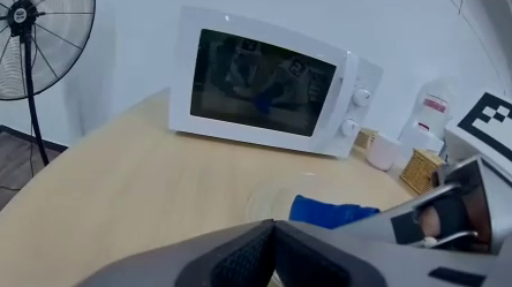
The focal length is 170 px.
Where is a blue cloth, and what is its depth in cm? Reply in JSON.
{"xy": [328, 216], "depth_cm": 14.0}
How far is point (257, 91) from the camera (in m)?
0.336
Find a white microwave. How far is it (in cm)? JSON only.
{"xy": [251, 81], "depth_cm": 32.5}
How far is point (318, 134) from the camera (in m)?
0.395
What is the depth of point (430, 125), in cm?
113.9
